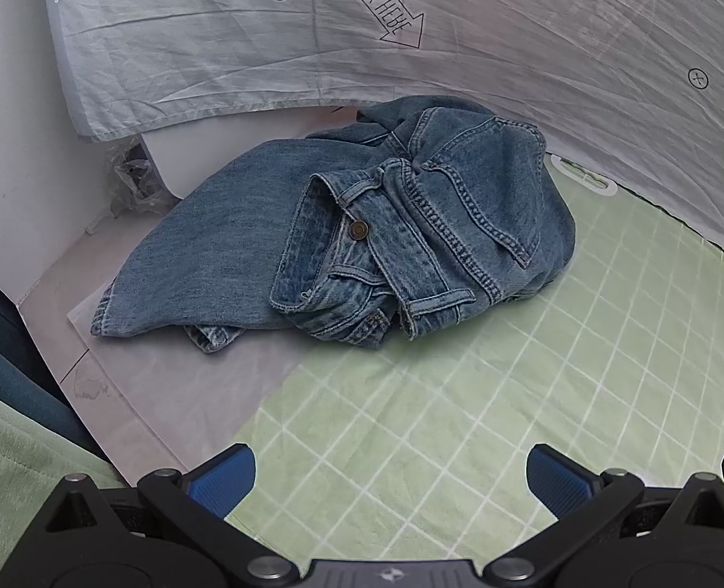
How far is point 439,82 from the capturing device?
1.660 feet

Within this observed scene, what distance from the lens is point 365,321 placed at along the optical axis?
31.9cm

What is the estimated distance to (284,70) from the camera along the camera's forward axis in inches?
17.28

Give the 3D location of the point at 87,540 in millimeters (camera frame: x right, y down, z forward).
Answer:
(-51, 42, 51)

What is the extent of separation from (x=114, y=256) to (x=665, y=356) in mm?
594

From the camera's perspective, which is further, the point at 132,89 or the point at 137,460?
the point at 132,89

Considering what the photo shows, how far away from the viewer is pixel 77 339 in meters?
0.344

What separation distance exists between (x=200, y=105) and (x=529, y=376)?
423 millimetres

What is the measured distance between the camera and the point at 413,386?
1.016 feet

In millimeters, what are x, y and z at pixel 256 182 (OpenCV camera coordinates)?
(-114, -121, 418)

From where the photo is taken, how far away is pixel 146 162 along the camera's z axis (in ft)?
1.329

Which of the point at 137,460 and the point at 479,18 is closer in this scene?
the point at 137,460

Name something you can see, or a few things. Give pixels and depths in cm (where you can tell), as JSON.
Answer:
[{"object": "green checked mat", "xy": [585, 368], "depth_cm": 31.3}, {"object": "green garment", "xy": [5, 479]}]

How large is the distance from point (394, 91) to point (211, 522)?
1.836ft

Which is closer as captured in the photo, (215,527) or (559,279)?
(215,527)

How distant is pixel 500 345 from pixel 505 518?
143 mm

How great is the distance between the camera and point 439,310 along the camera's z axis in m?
0.301

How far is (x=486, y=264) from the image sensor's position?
1.039ft
